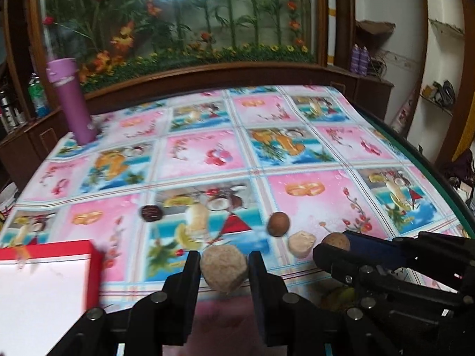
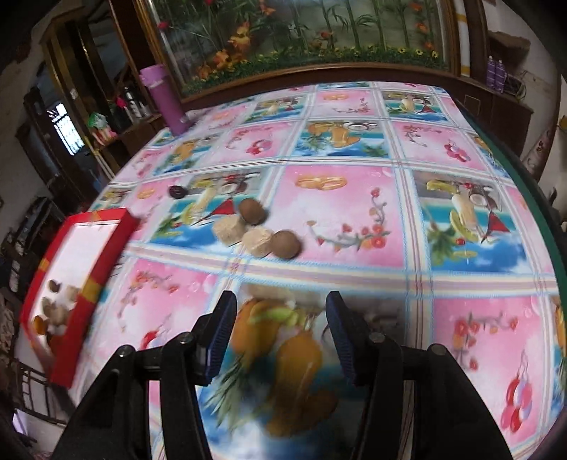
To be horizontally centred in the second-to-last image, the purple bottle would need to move right.
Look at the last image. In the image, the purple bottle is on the left.
